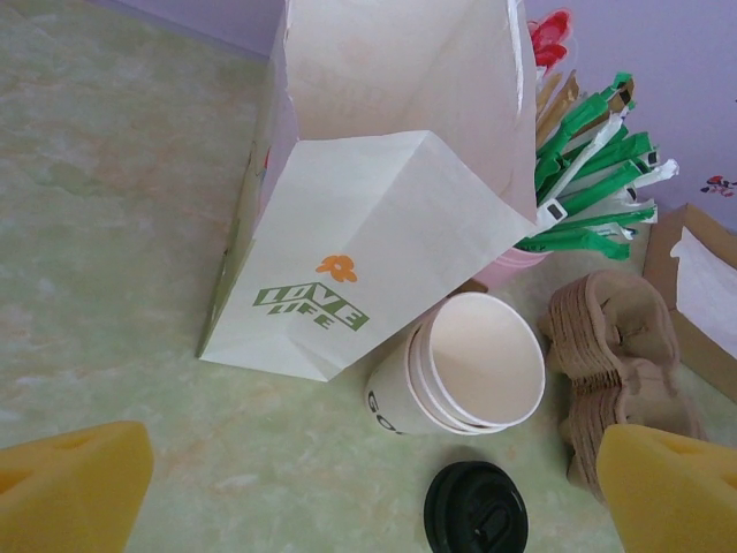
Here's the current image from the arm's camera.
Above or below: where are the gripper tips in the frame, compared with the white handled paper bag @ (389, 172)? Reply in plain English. In the frame, the gripper tips are below the white handled paper bag @ (389, 172).
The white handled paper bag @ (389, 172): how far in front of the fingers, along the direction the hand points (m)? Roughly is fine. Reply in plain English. Approx. 0.11 meters.
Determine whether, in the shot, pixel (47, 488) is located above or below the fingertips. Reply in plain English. Pixel (47, 488) appears below the fingertips in the shot.
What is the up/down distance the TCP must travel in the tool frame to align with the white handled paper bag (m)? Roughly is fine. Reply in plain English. Estimate: 0.02 meters up.
